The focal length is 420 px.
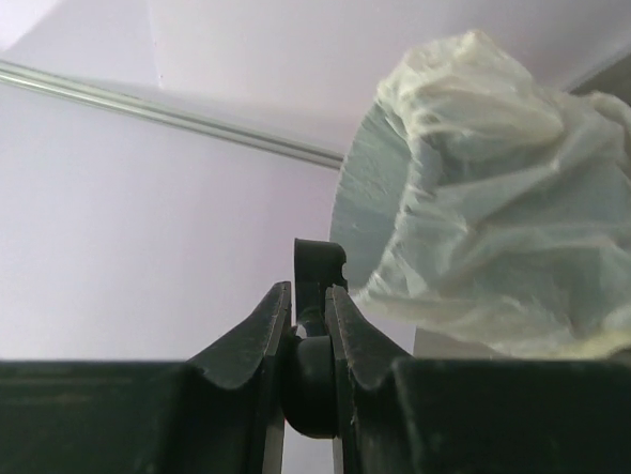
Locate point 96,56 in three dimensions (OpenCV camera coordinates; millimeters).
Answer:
(-387, -320, 740)

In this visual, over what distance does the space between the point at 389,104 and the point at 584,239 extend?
22.0cm

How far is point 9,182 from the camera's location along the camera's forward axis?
0.796m

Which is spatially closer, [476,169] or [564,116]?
[476,169]

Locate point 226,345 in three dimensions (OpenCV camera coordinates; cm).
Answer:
(-1.9, 2.3, 9.0)

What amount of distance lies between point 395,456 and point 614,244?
394 millimetres

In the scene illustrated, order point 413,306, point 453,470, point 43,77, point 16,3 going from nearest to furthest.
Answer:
point 453,470 → point 413,306 → point 16,3 → point 43,77

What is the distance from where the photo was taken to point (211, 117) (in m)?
0.873

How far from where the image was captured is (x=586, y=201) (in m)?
0.375

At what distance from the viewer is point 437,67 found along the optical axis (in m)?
0.363

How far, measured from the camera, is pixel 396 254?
355 millimetres

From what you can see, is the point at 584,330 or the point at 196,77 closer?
the point at 584,330

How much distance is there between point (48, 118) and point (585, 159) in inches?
36.12

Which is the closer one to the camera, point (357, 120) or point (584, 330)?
point (584, 330)

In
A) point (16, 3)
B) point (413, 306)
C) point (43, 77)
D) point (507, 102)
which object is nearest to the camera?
point (507, 102)

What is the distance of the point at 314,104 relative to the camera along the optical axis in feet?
2.503

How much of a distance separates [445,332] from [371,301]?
0.119 m

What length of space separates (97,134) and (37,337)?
16.04 inches

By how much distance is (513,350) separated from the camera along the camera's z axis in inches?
19.70

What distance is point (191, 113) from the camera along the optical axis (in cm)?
86.8

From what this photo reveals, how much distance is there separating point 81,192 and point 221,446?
0.895m

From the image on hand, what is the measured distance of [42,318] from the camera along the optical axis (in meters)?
0.761

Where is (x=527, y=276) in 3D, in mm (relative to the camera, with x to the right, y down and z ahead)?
(190, 35, 373)
